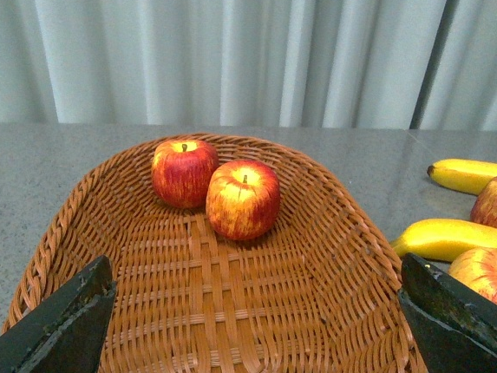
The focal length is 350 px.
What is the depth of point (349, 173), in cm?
47.8
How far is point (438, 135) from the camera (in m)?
0.62
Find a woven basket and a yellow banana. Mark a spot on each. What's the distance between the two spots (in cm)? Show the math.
Woven basket: pixel (291, 307), depth ≈ 26.2 cm
Yellow banana: pixel (440, 239), depth ≈ 31.2 cm
Difference across the image ≈ 15.2 cm
Depth difference = 31.2 - 26.2 = 5.0 cm
Distance = sqrt(difference across the image^2 + depth difference^2) = sqrt(15.2^2 + 5.0^2) = 16.0 cm
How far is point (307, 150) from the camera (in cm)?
55.2
